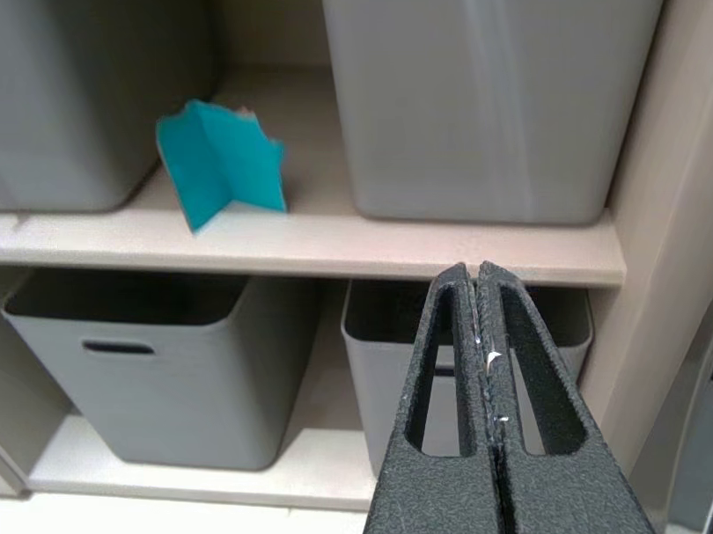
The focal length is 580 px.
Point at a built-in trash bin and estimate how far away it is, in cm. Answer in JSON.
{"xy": [172, 350], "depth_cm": 61.1}
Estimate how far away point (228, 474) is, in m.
0.79
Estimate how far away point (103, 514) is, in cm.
78.4
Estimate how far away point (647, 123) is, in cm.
44.3
